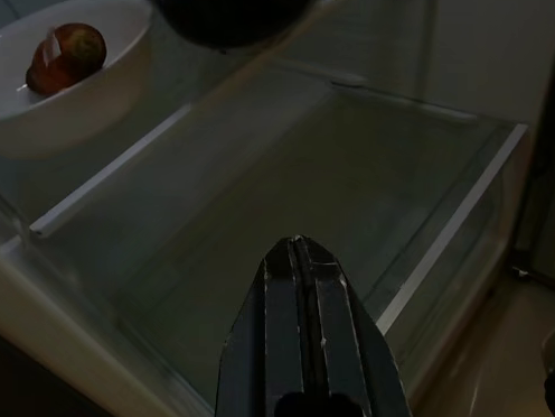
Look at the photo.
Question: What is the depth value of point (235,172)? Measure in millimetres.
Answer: Maybe 607 mm.

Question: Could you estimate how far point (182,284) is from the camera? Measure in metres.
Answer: Looks like 0.533 m.

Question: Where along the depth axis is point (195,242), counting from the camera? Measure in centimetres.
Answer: That's 56.5 cm.

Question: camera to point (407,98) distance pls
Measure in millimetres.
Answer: Around 578 mm.

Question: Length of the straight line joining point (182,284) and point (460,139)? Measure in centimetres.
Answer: About 37.8 cm apart.

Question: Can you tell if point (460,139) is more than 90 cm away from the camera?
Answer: No.

